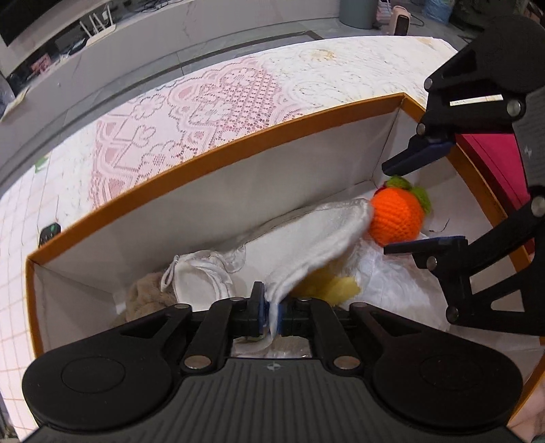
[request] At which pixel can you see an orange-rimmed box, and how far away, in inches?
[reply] (x=211, y=163), 6 inches
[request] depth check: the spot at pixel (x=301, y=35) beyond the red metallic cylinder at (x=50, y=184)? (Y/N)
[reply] Not in the image
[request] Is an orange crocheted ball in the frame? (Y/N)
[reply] Y
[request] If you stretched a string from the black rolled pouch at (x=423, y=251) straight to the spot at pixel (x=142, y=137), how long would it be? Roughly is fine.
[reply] Not in frame
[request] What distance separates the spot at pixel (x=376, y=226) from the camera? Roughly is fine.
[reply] 6 inches
